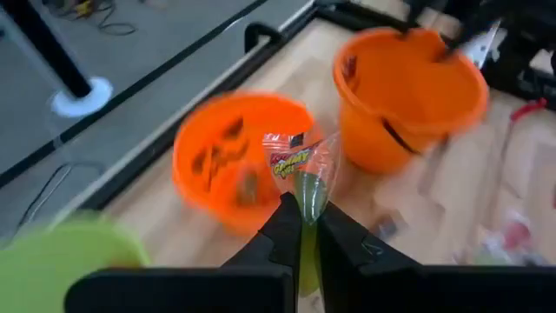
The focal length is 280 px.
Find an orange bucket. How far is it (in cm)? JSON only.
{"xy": [415, 98], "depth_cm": 39.4}
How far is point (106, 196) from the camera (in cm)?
35.0
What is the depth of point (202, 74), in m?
1.780
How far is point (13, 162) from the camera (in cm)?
140.9
